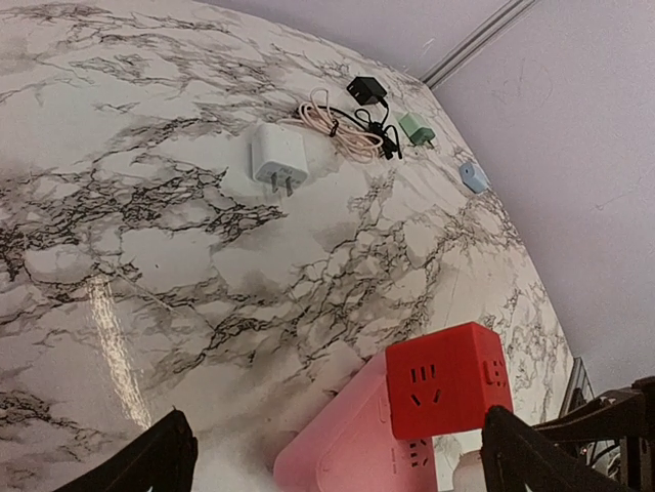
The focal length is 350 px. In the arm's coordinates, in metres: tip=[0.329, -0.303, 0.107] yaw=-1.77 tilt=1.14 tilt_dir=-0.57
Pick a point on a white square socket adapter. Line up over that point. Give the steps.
White square socket adapter: pixel (278, 148)
Spot straight below the gripper: (221, 437)
Offset right in the image ~ 0.004 m
Offset up in the image ~ 0.200 m
Image right, in the arm's axes = (cos(yaw), sin(yaw)) = (cos(-1.77), sin(-1.77)) = (-0.198, -0.980)
Image up, in the arm's axes = (-sin(yaw), cos(yaw)) = (0.980, -0.198)
Move = offset right * image right + offset up * image up = 0.004 * (-0.198, -0.980) + 0.200 * (0.980, -0.198) = (0.195, -0.044) m
Goal = tip + move = (0.329, -0.303) + (0.195, -0.044) = (0.524, -0.347) m
Distance to move = sqrt(0.195**2 + (-0.044)**2) = 0.200 m
Already lined up (within 0.02 m)? 0.200 >= 0.02, so no
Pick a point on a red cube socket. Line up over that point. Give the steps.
Red cube socket: pixel (446, 374)
Spot straight below the gripper: (221, 437)
Offset right in the image ~ 0.093 m
Offset up in the image ~ 0.033 m
Image right, in the arm's axes = (cos(yaw), sin(yaw)) = (cos(-1.77), sin(-1.77)) = (-0.198, -0.980)
Image up, in the arm's axes = (-sin(yaw), cos(yaw)) = (0.980, -0.198)
Move = offset right * image right + offset up * image up = 0.093 * (-0.198, -0.980) + 0.033 * (0.980, -0.198) = (0.014, -0.098) m
Goal = tip + move = (0.329, -0.303) + (0.014, -0.098) = (0.343, -0.401) m
Distance to move = sqrt(0.014**2 + (-0.098)**2) = 0.099 m
Already lined up (within 0.02 m)? 0.099 >= 0.02, so no
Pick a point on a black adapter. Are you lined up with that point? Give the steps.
Black adapter: pixel (364, 89)
Spot straight below the gripper: (221, 437)
Offset right in the image ~ 0.113 m
Offset up in the image ~ 0.409 m
Image right, in the arm's axes = (cos(yaw), sin(yaw)) = (cos(-1.77), sin(-1.77)) = (-0.198, -0.980)
Image up, in the arm's axes = (-sin(yaw), cos(yaw)) = (0.980, -0.198)
Move = offset right * image right + offset up * image up = 0.113 * (-0.198, -0.980) + 0.409 * (0.980, -0.198) = (0.378, -0.192) m
Goal = tip + move = (0.329, -0.303) + (0.378, -0.192) = (0.707, -0.495) m
Distance to move = sqrt(0.378**2 + (-0.192)**2) = 0.424 m
Lined up (within 0.02 m)? 0.424 >= 0.02, so no
